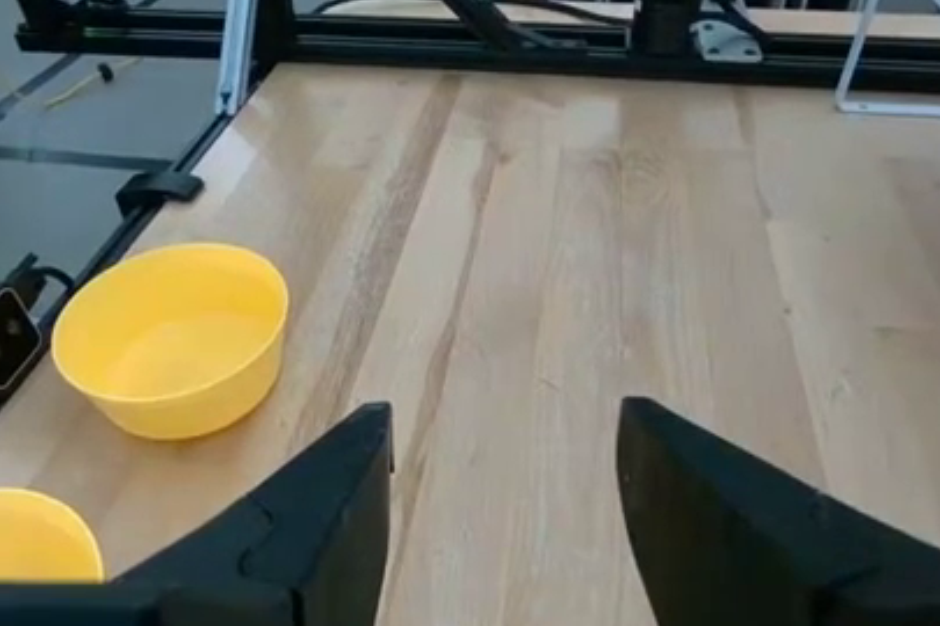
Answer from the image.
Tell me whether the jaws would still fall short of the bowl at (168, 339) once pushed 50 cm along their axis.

No.

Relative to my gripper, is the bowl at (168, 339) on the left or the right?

Left for the bowl at (168, 339).

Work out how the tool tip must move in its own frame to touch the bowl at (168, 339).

It's 15.8 cm left, 11.6 cm down and 29.8 cm forward in the gripper's frame.

